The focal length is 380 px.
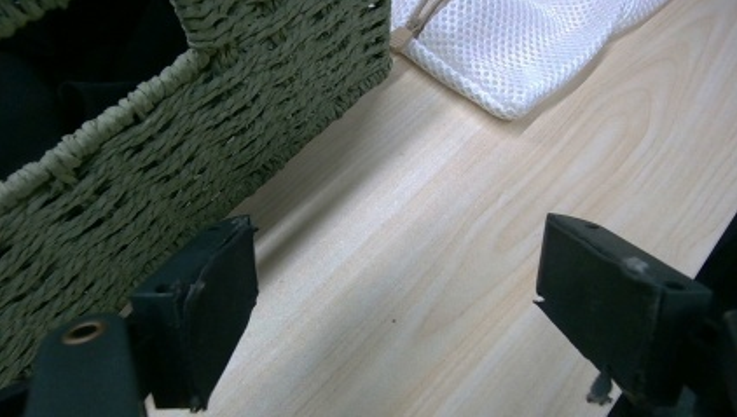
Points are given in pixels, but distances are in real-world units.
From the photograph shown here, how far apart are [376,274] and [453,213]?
4.3 centimetres

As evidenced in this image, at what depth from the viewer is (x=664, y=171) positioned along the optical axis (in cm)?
17.1

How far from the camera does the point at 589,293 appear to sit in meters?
0.078

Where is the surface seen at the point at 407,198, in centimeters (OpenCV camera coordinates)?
(1.7, -0.5, 16.7)

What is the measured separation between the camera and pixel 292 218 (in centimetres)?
16.5

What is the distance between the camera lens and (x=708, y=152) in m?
0.175

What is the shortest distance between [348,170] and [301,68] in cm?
4.9

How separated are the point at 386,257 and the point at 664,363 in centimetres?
10.1

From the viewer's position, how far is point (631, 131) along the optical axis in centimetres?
18.0

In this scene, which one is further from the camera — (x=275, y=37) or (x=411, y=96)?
(x=411, y=96)

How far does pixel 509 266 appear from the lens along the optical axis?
15.4cm

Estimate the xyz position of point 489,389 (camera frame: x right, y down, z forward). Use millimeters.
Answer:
(44, 66, 137)

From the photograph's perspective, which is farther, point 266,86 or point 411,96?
point 411,96

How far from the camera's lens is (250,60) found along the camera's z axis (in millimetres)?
127

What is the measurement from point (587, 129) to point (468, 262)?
9.1 centimetres

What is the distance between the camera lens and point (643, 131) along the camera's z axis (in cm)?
18.0

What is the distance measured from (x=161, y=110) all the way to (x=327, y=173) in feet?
0.253

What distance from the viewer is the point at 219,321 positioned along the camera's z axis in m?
0.076

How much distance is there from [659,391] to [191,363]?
0.270 ft

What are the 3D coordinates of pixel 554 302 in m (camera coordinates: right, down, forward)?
(0.044, 0.022, 0.090)

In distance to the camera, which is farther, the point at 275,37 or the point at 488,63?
the point at 488,63
